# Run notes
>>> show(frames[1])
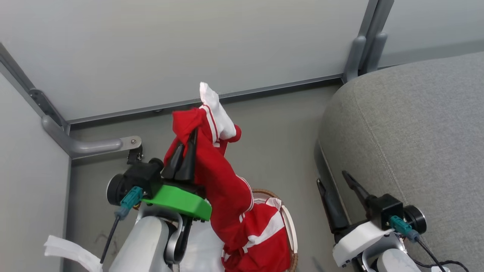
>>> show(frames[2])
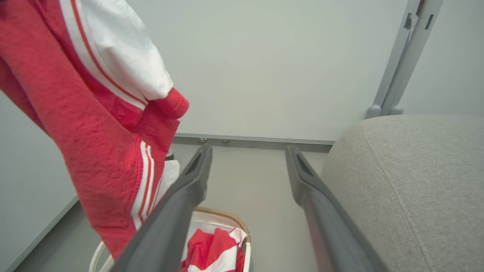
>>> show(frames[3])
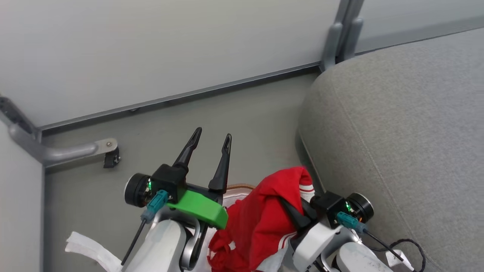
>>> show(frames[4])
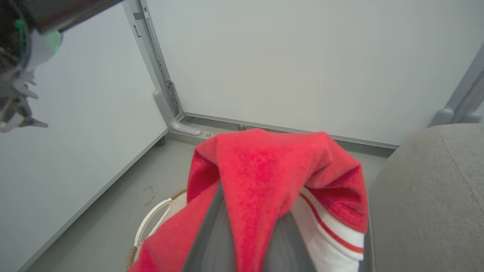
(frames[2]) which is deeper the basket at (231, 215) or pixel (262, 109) Pixel (262, 109).
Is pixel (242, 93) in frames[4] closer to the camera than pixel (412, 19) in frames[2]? No.
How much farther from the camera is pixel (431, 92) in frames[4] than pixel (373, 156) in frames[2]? 19 cm.
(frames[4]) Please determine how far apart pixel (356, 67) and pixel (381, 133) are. About 25 cm.
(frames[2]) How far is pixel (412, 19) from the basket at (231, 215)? About 66 cm.
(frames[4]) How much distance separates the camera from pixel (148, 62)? About 63 cm.
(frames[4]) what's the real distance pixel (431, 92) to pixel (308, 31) About 37 cm.
